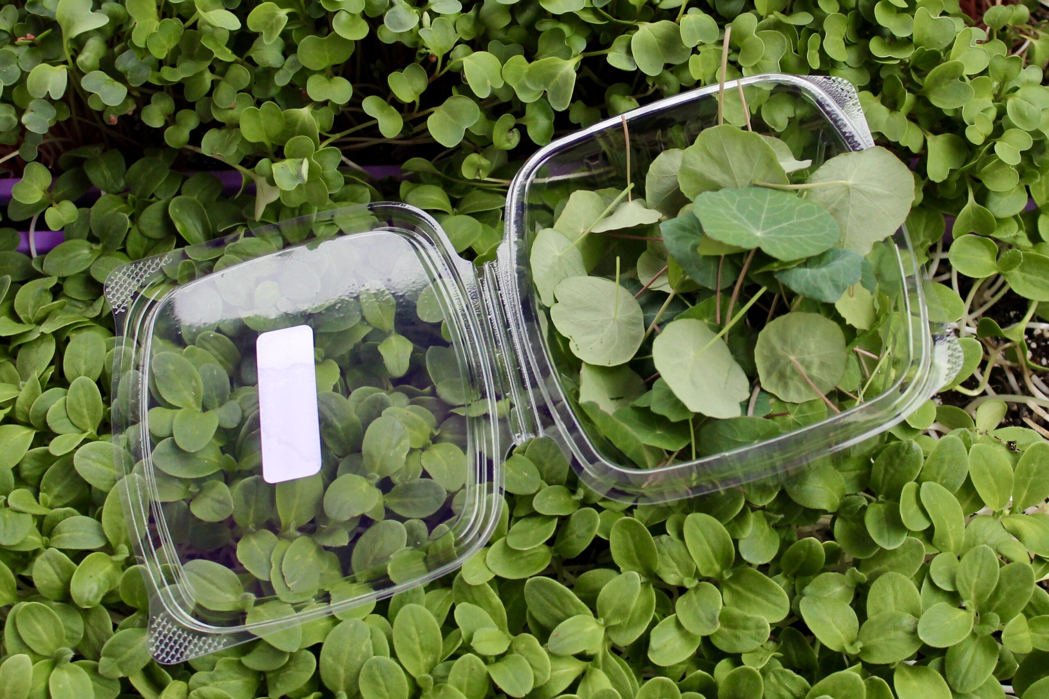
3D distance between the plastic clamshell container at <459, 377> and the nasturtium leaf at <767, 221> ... 127 millimeters
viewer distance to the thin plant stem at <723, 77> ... 322 millimeters
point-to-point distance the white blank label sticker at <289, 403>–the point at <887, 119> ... 259 millimeters
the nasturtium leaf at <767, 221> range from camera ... 291 millimeters
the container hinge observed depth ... 347 millimeters
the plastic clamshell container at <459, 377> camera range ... 346 millimeters
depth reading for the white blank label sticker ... 330 millimeters
